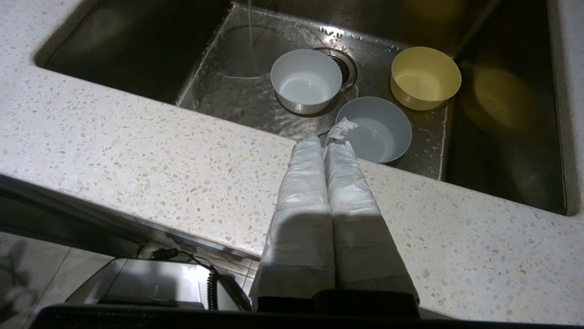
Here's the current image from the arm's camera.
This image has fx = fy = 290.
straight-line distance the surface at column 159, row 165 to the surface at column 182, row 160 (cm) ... 2
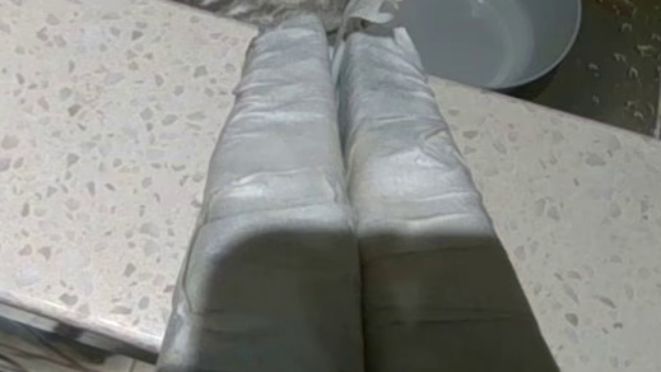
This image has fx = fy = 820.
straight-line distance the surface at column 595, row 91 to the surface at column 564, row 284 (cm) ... 31
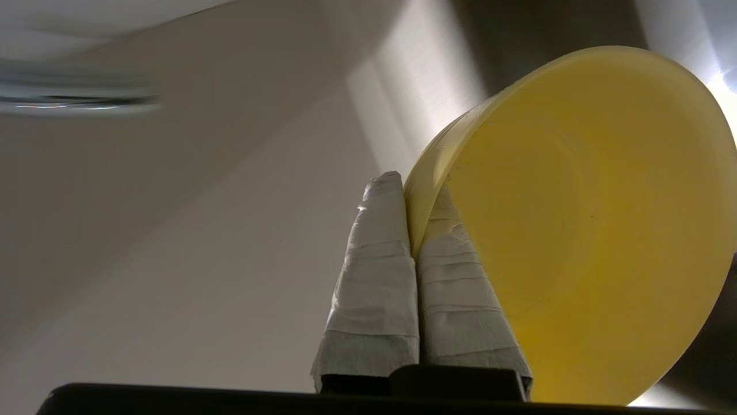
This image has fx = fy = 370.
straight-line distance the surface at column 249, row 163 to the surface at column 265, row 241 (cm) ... 11
